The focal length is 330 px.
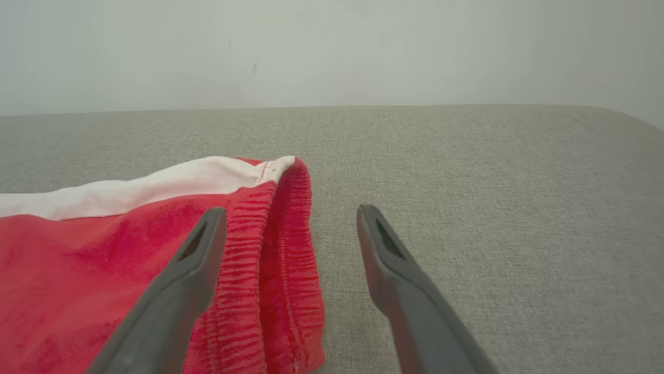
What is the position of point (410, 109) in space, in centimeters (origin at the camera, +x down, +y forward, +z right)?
(-8.9, 38.8, 8.9)

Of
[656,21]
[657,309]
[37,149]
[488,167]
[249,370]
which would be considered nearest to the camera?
[249,370]

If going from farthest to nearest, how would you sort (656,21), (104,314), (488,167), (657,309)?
(656,21) > (488,167) > (657,309) > (104,314)

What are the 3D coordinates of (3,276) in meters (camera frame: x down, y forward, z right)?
(0.049, 0.157, -0.182)

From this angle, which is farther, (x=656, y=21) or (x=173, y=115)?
(x=656, y=21)

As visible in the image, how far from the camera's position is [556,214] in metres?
0.228

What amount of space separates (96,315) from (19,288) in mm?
62

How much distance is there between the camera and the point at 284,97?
21.16 inches

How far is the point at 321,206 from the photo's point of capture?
22.9 cm

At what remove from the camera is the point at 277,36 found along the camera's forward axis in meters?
0.485

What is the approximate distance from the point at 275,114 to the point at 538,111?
0.951 feet

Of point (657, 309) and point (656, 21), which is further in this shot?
point (656, 21)

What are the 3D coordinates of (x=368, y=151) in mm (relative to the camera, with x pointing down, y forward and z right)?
(-30, 288, 31)

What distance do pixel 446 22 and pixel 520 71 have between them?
13.7cm

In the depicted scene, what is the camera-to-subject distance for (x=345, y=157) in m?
0.282

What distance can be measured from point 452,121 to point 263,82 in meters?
0.309

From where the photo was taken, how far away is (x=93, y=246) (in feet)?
0.546

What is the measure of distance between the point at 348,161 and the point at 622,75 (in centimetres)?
49.5

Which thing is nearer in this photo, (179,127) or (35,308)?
(35,308)

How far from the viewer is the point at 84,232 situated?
176mm

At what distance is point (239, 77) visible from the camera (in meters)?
0.521

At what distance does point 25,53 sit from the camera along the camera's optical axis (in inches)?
19.59

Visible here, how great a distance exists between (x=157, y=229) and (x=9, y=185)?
201 millimetres
